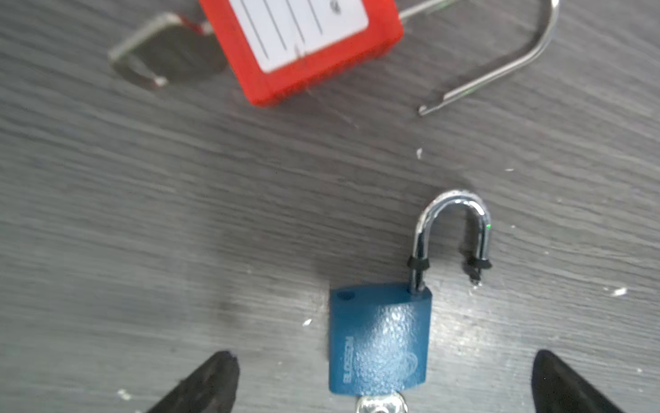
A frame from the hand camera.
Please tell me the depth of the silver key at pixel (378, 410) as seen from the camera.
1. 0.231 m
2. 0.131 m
2
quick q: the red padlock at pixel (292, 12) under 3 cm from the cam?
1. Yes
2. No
2
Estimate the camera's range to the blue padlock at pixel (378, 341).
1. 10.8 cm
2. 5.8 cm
1
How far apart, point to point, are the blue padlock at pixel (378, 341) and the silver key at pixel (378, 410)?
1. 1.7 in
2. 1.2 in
1
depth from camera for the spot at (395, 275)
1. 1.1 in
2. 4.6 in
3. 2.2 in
2
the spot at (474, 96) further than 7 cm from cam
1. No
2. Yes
2
